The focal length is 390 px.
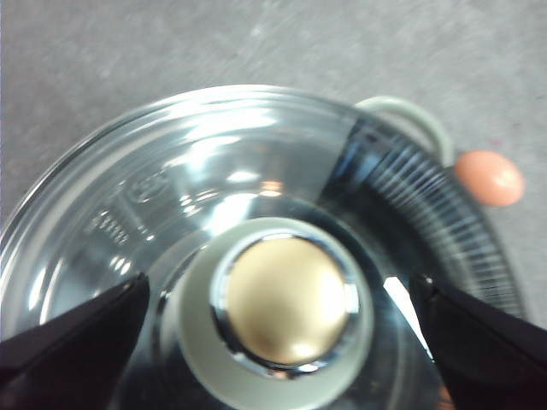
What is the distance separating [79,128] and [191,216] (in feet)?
0.590

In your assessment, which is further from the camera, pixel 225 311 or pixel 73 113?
pixel 73 113

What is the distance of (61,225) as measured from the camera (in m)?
0.179

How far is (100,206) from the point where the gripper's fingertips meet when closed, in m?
0.108

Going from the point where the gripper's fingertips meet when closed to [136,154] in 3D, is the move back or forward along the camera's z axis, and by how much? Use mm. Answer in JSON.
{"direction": "forward", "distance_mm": 62}

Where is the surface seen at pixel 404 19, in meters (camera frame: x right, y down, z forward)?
(0.140, -0.209, 0.437)

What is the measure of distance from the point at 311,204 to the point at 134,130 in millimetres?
118

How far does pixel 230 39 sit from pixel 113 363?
14.11 inches

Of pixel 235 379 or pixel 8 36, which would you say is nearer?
pixel 235 379

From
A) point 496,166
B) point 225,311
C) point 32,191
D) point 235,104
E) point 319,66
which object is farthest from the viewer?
point 319,66

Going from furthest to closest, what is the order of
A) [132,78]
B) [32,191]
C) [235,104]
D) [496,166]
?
[132,78]
[496,166]
[235,104]
[32,191]

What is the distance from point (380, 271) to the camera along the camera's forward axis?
0.252 metres

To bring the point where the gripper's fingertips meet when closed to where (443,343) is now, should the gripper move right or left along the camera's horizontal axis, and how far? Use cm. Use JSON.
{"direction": "right", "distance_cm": 4.7}

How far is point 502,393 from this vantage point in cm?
8.8

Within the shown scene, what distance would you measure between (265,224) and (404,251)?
0.127 meters

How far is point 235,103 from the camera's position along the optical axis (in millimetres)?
212

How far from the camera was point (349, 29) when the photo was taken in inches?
16.58

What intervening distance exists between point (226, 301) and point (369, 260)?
15.4cm

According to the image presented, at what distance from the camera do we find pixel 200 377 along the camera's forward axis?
13.5 cm

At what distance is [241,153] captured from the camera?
0.224 metres

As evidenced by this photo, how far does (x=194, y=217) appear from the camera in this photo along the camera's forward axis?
233 mm

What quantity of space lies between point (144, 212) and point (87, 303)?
108 mm

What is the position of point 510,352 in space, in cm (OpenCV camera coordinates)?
(5.0, 3.2, 8.5)

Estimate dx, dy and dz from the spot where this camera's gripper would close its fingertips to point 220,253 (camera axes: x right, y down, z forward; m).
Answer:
(-0.021, -0.010, 0.003)

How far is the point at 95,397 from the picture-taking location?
100 mm

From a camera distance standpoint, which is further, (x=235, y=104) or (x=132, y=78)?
(x=132, y=78)

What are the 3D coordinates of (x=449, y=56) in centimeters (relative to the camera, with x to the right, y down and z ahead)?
(18.5, -16.2, 42.4)
